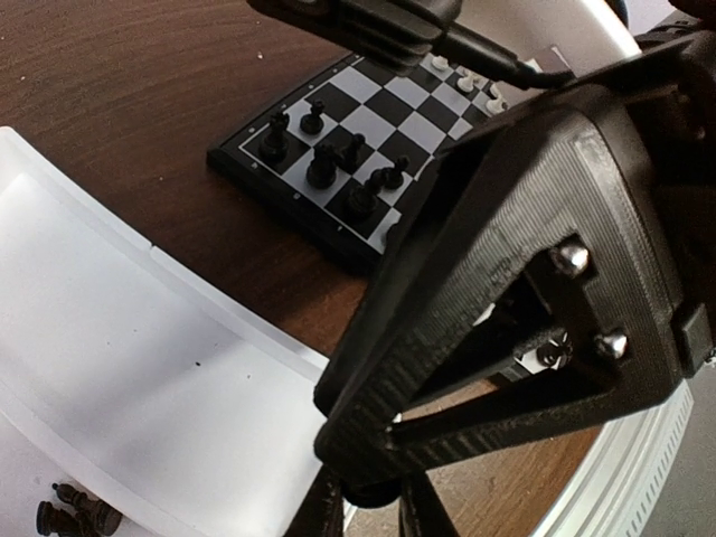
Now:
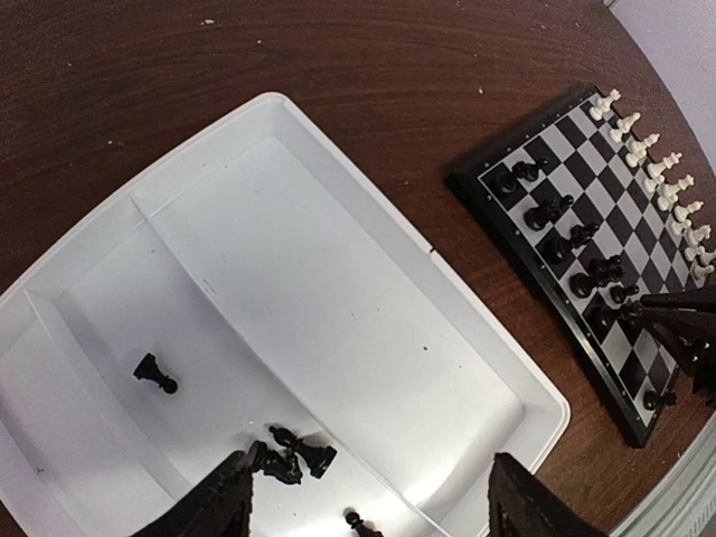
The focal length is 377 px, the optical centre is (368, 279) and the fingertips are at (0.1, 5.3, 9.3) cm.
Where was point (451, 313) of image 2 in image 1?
[214, 315]
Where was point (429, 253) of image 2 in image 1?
[148, 250]
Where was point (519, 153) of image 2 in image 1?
[299, 107]
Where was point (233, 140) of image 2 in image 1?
out of view
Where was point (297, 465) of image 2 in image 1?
[86, 524]
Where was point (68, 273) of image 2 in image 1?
out of view
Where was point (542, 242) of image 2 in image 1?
[335, 199]
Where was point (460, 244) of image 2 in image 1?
[230, 229]
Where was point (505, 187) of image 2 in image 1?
[272, 148]
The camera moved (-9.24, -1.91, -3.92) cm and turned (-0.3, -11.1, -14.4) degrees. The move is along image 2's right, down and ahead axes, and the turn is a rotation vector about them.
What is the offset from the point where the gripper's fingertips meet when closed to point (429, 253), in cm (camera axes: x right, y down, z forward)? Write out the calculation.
Same point in image 1: (148, 250)
Lens distortion: too large to triangulate
Depth ≈ 20.0 cm
Right of the camera = (x − centre x) × depth / focal length = (429 − 368) × 20.0 / 377 = 3.2 cm
Down from the camera = (y − centre y) × depth / focal length = (253 − 279) × 20.0 / 377 = -1.4 cm
Offset = (right, down, depth) − fingertips = (3.2, -1.4, 20.0) − (0.1, 5.3, 9.3) = (3.1, -6.7, 10.7) cm
Between the fingers? no
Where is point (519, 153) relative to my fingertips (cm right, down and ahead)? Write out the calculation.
Same point in image 1: (299, 107)
Lens distortion: too large to triangulate
Depth ≈ 27.5 cm
Right of the camera ≈ 12.1 cm
Down from the camera ≈ -10.1 cm
Offset = (right, down, depth) − fingertips = (12.1, -10.1, 27.5) − (0.1, 5.3, 9.3) = (12.0, -15.4, 18.2) cm
Between the fingers? no
